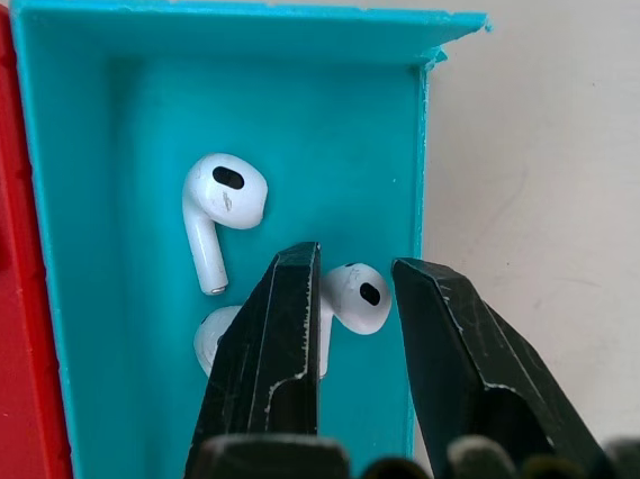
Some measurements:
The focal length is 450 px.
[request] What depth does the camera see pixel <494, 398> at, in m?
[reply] 0.060
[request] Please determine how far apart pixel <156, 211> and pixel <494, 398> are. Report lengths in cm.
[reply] 8.3
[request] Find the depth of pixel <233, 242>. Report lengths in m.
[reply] 0.110
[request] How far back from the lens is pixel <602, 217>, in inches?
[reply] 4.7
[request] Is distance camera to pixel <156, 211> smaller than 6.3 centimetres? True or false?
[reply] False
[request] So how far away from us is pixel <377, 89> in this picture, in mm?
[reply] 104
